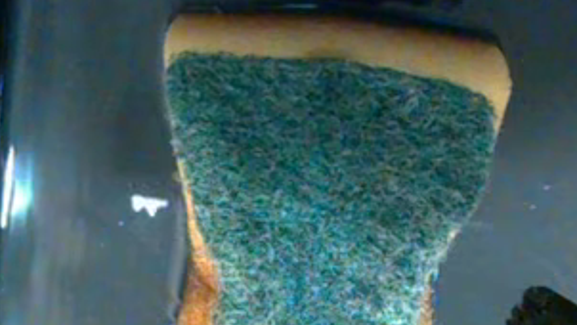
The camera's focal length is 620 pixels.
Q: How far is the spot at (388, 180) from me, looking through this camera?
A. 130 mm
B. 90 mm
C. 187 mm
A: B
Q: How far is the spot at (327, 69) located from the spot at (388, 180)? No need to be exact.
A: 18 mm
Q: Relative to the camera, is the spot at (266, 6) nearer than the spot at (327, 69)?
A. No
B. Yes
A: A
